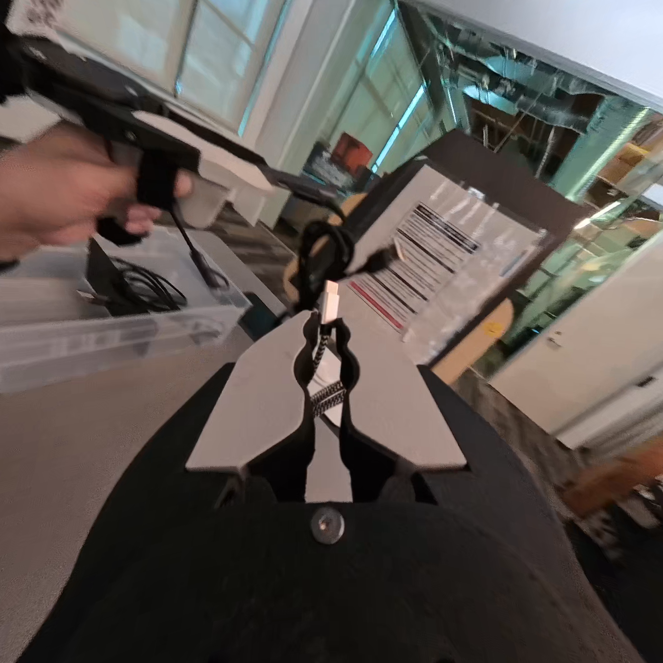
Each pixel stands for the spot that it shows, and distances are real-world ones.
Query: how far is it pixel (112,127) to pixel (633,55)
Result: around 10.0 ft
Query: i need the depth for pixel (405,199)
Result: around 1.5 ft
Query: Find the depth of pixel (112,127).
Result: around 0.5 ft
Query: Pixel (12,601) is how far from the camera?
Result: around 0.7 ft
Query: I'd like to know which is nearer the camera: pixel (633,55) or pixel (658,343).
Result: pixel (633,55)
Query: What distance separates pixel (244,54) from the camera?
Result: around 8.4 ft
